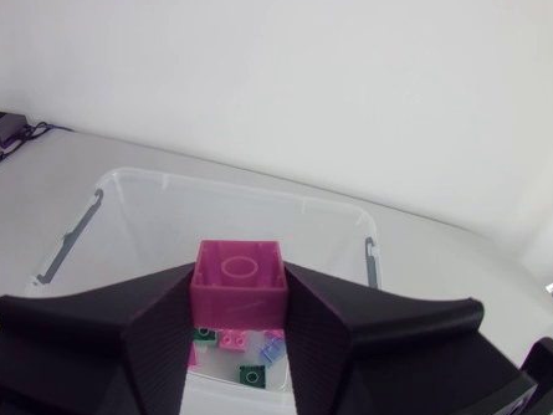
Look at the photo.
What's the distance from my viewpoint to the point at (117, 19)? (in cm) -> 40.2 centimeters
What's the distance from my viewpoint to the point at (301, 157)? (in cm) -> 54.3 centimeters
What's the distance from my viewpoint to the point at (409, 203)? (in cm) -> 55.1 centimeters
